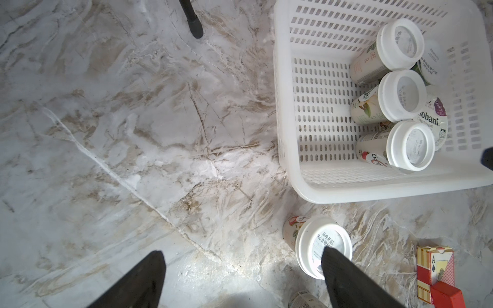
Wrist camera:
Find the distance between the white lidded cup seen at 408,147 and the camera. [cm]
23.3
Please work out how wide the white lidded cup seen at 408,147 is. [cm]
5.9
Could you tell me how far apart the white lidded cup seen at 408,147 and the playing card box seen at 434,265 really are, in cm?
25.7
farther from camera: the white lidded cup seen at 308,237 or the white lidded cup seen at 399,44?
white lidded cup seen at 399,44
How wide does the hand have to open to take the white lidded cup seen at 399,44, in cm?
5.4
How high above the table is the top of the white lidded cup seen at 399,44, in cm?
9.0
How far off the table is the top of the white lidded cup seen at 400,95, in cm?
8.8
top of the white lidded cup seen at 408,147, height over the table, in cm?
9.1
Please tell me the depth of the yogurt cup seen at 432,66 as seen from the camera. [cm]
27.3
